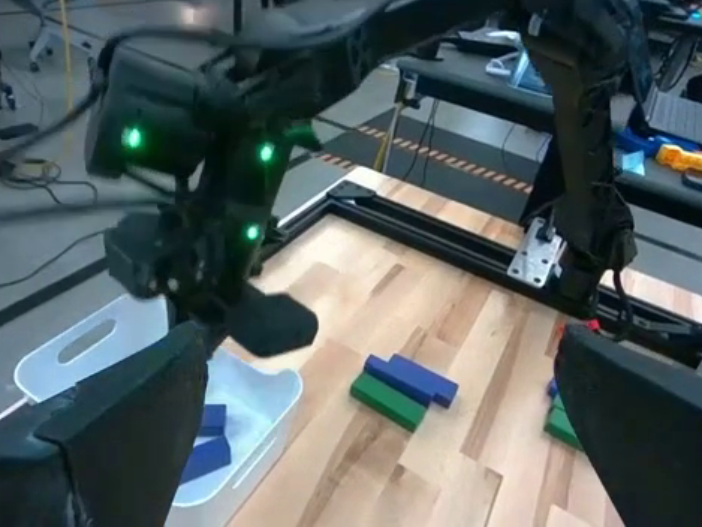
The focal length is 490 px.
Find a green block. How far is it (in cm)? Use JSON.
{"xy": [371, 391], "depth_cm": 47.7}
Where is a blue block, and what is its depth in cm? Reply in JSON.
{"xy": [208, 458], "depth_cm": 39.6}
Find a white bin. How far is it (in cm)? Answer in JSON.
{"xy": [258, 394], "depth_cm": 43.6}
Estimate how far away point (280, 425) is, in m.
0.377
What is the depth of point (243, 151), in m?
0.313
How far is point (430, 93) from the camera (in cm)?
103.1
